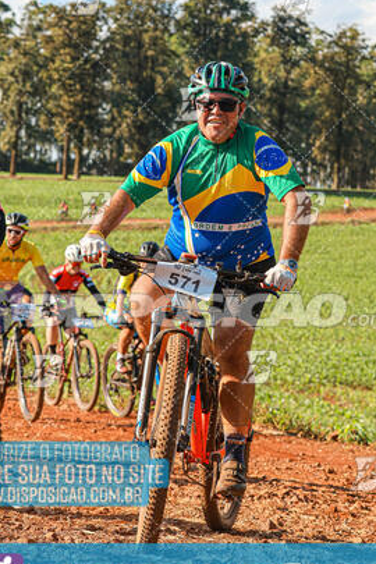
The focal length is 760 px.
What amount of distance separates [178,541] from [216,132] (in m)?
2.33

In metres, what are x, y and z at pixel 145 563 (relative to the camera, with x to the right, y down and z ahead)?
(-0.20, 1.32, 3.65)

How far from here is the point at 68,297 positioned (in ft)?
33.4

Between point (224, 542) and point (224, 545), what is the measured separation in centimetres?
21

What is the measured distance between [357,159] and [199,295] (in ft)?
251

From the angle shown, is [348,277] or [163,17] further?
[163,17]

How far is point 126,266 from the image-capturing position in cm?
401

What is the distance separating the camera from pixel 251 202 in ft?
15.0

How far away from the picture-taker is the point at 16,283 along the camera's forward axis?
9.21 metres

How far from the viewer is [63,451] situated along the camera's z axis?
22.5 ft

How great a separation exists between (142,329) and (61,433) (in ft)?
15.0

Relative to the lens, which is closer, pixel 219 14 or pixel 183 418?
pixel 183 418

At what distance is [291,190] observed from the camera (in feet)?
14.4

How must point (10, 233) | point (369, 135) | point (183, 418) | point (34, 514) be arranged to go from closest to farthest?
point (183, 418), point (34, 514), point (10, 233), point (369, 135)

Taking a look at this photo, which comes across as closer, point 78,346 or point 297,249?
point 297,249

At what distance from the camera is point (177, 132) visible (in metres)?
4.49

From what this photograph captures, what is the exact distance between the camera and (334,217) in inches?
1928

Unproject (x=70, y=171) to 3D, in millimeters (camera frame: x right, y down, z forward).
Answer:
(-10237, -9567, 65273)

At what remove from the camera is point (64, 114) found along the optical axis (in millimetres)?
49613

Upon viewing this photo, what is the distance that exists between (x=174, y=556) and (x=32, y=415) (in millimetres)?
5691

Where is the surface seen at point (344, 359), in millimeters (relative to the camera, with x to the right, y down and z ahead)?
(3475, 1722, 16910)

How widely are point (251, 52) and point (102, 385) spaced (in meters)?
50.3

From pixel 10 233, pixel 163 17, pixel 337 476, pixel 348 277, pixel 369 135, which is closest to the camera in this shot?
pixel 337 476
